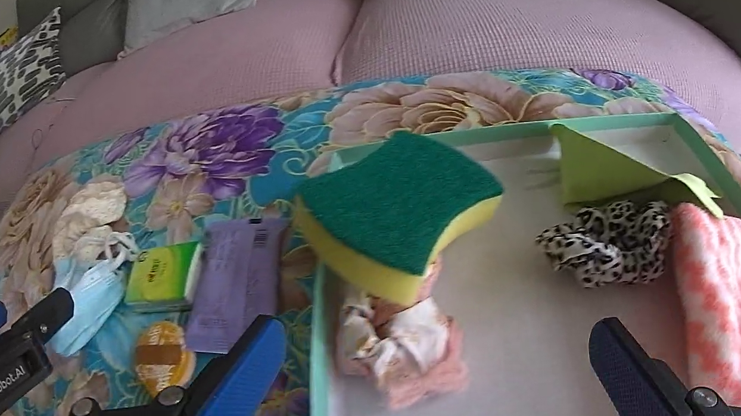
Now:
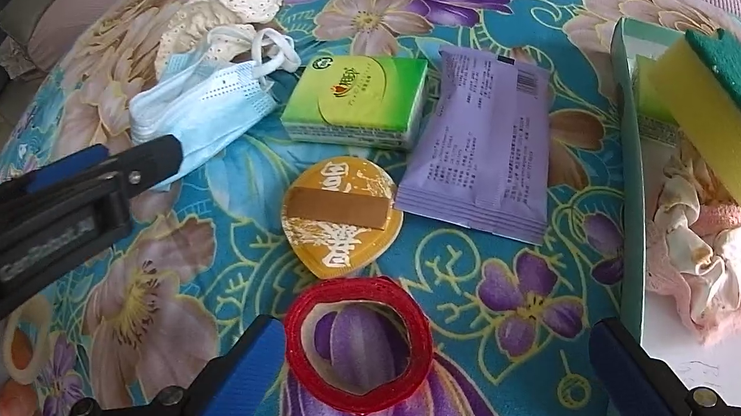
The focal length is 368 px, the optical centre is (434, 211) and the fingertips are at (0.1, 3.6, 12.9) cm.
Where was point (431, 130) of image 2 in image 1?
[199, 294]
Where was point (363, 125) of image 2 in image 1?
[164, 298]
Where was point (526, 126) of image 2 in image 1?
[257, 275]
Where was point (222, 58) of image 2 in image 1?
[91, 258]
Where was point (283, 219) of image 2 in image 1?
[136, 366]
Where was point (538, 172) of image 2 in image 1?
[266, 307]
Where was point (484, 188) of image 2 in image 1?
[231, 327]
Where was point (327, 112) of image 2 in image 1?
[146, 293]
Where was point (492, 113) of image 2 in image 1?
[234, 272]
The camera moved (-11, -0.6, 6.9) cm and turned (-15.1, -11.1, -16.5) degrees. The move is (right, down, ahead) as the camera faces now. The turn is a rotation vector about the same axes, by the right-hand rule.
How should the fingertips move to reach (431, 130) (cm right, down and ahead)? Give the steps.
Match in image 1: (199, 294)
Lens distortion: too large to triangulate
Estimated depth: about 15.3 cm
Right of the camera = (x - centre x) * depth / focal length = (431 - 434) * 15.3 / 368 = -0.1 cm
Down from the camera = (y - centre y) * depth / focal length = (130 - 211) * 15.3 / 368 = -3.4 cm
From the fingertips = (right, down, depth) - fingertips = (-0.1, -3.4, 15.3) - (0.1, 3.6, 12.9) = (-0.2, -7.0, 2.4) cm
Between the fingers? no
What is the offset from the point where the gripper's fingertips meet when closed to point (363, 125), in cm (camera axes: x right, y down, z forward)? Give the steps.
Match in image 1: (164, 298)
Lens distortion: too large to triangulate
Estimated depth: about 15.6 cm
Right of the camera: about -3.1 cm
Down from the camera: about -3.8 cm
From the fingertips = (right, down, depth) - fingertips = (-3.1, -3.8, 15.6) - (0.1, 3.6, 12.9) = (-3.2, -7.4, 2.7) cm
Between the fingers? no
